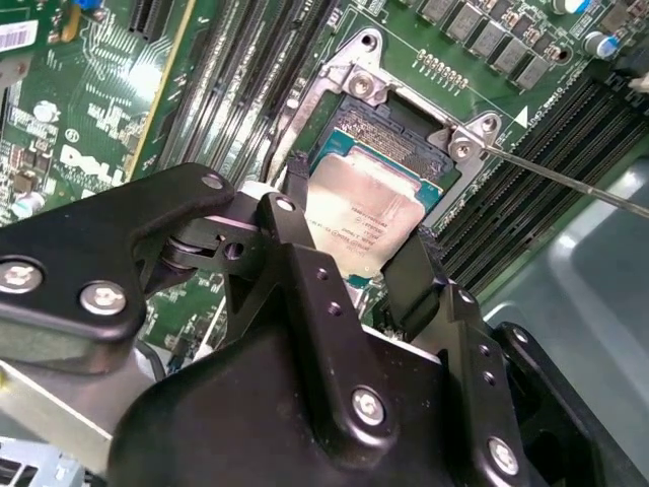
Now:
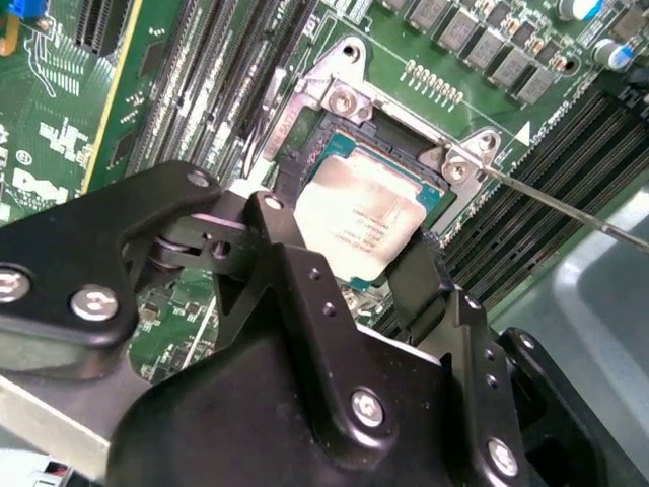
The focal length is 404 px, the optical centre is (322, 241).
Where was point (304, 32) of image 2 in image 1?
[328, 23]
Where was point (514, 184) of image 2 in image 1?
[514, 160]
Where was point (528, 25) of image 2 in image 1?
[526, 18]
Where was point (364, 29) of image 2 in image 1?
[381, 21]
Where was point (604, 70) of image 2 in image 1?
[594, 59]
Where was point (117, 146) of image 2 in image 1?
[162, 122]
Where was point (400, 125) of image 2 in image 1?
[411, 107]
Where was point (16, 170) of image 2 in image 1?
[64, 147]
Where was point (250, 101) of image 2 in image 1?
[279, 85]
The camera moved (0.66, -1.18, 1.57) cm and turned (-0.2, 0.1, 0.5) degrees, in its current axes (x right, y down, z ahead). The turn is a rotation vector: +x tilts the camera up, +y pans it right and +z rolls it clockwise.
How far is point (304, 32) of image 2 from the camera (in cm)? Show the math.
Match in image 1: (328, 23)
Lens distortion: small
Without the rotation = (328, 23) rotated by (0.2, -0.1, -0.5) degrees = (325, 21)
Shift in x = 325 − 304 = 21 px
Pixels from centre = 325 − 322 = 3 px
Depth = (focal length × move right − pixels from centre × move ahead) ÷ shift = (404 × 0.66 − 3 × 1.57) ÷ 21 = (266.64 − 4.71) ÷ 21 = 261.93 ÷ 21 = 12.5 cm
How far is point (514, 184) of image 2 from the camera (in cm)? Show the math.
Match in image 1: (514, 160)
Lens distortion: small
Without the rotation = (514, 160) rotated by (0.2, -0.1, -0.5) degrees = (513, 157)
Shift in y = 157 − 184 = -27 px
Pixels from centre = 157 − 241 = -84 px
Depth = (focal length × move down − pixels from centre × move ahead) ÷ shift = (404 × (-1.18) − (-84) × 1.57) ÷ (-27) = (-476.72 − (-131.88)) ÷ (-27) = -344.84 ÷ (-27) = 12.8 cm
